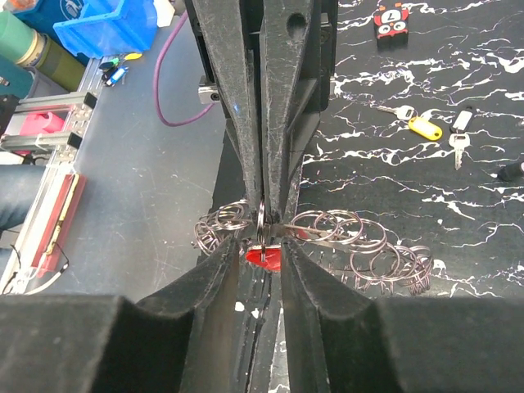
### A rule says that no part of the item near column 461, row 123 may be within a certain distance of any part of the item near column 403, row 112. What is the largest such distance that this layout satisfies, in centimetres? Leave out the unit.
5

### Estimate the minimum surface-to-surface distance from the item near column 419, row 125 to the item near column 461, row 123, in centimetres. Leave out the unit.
1

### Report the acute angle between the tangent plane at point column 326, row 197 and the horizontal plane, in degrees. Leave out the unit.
0

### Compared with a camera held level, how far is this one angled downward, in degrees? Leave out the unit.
61

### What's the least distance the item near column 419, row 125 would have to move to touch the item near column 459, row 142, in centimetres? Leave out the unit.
1

